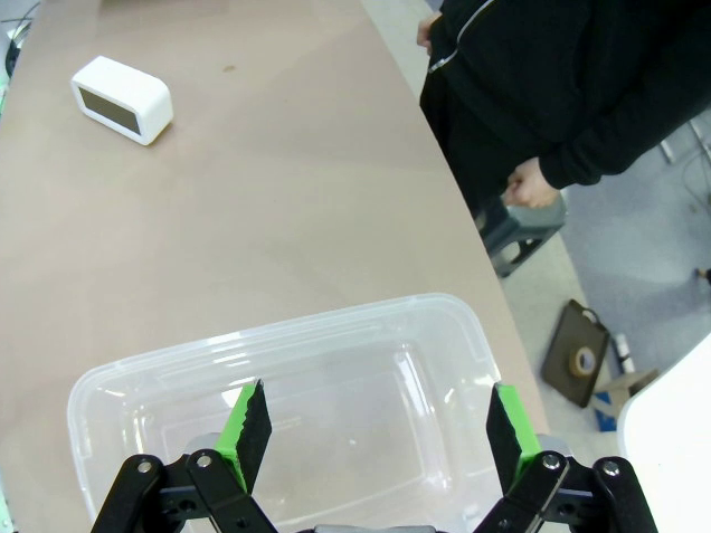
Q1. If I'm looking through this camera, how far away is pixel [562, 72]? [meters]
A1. 0.459 m

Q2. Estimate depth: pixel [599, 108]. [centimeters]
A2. 47.2 cm

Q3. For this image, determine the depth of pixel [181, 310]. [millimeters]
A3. 368 mm

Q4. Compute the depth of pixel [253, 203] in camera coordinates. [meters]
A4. 0.422 m

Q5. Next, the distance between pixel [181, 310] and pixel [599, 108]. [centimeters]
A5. 59.0 cm

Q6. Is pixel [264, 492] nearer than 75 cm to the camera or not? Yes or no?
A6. Yes

